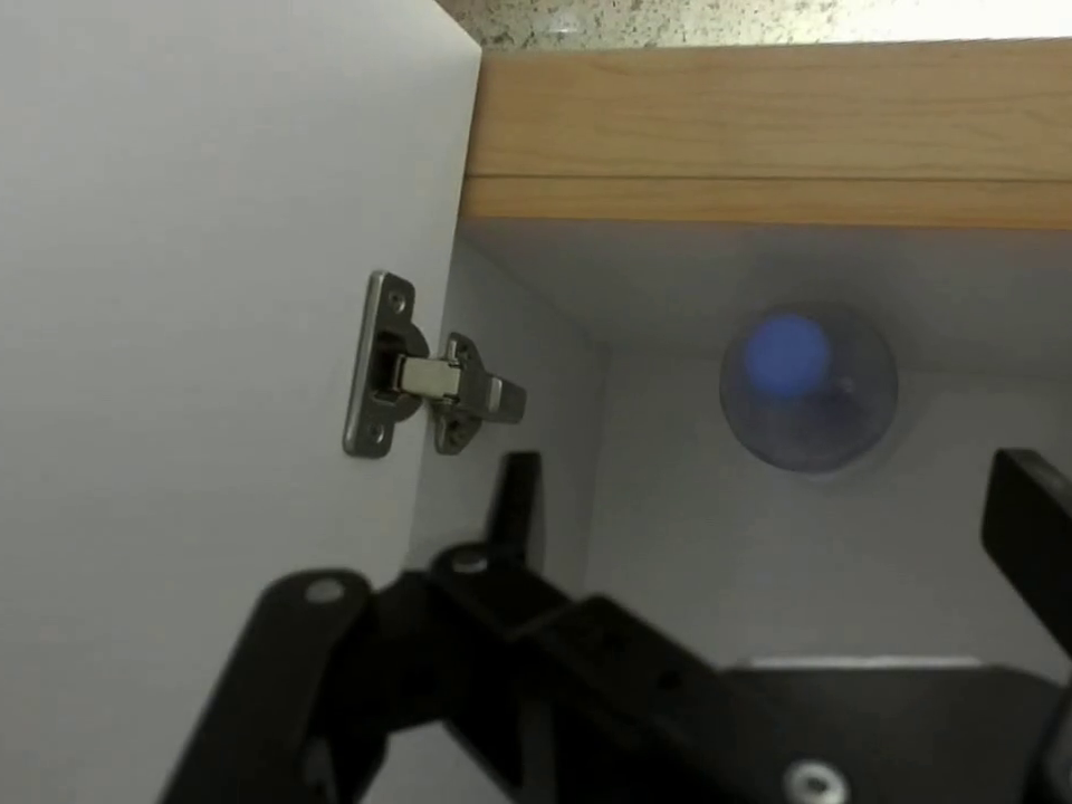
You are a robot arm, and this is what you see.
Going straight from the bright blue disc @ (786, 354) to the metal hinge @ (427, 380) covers 13.0 cm.
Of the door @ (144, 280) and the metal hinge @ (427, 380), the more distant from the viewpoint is the metal hinge.
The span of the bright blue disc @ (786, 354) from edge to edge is 3.2 cm.
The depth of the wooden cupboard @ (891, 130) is 28.2 cm.
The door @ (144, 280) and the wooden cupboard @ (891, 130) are 23.3 cm apart.
